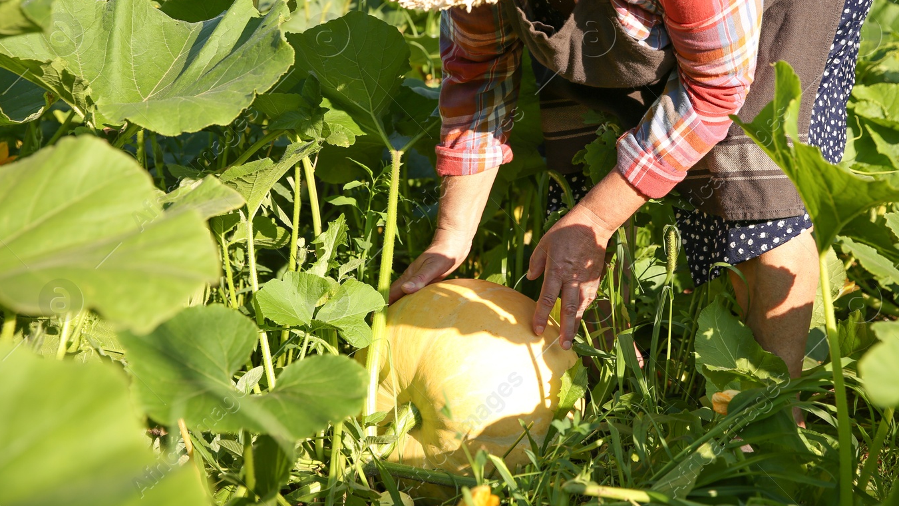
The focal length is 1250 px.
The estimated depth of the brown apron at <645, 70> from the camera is 165 cm.
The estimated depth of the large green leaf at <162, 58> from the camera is 164 cm.
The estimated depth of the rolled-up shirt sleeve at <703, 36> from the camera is 153 cm.
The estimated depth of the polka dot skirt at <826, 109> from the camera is 178 cm.
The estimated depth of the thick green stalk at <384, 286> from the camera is 169 cm.
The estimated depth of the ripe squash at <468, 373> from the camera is 161 cm.
